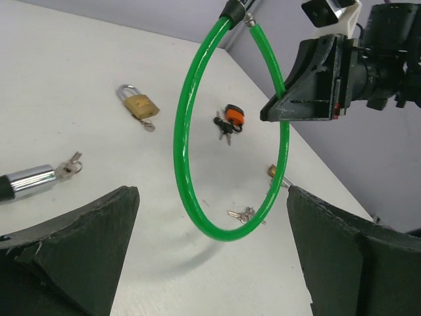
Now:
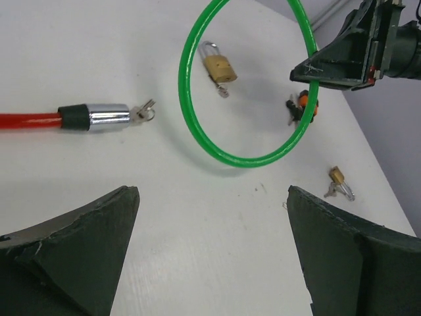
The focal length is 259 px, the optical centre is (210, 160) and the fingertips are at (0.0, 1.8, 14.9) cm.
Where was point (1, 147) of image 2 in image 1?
out of view
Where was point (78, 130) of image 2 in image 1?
[3, 200]
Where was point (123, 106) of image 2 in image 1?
[46, 167]
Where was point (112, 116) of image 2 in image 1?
[37, 179]
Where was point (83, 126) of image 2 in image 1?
[8, 195]
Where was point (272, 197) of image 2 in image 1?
[215, 209]
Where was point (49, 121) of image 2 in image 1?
out of view
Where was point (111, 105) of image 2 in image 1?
[33, 168]
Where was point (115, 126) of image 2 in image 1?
[42, 186]
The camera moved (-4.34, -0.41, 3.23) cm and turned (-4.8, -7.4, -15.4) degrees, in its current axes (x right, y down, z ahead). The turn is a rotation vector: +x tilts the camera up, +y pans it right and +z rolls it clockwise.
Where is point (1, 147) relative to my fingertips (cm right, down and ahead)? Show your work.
Match in image 1: out of view, so can't triangulate
Estimated depth ≈ 19.8 cm
Right of the camera ≈ -16.3 cm
Down from the camera ≈ -1.0 cm
Offset = (right, down, depth) − fingertips = (-16.3, -1.0, 19.8) − (0.0, 1.8, 14.9) = (-16.3, -2.8, 4.9) cm
Between the fingers? no
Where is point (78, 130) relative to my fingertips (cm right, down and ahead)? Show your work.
Match in image 1: (3, 200)
Lens distortion: too large to triangulate
Estimated depth ≈ 22.6 cm
Right of the camera ≈ -11.7 cm
Down from the camera ≈ -2.7 cm
Offset = (right, down, depth) − fingertips = (-11.7, -2.7, 22.6) − (0.0, 1.8, 14.9) = (-11.7, -4.5, 7.7) cm
Between the fingers? no
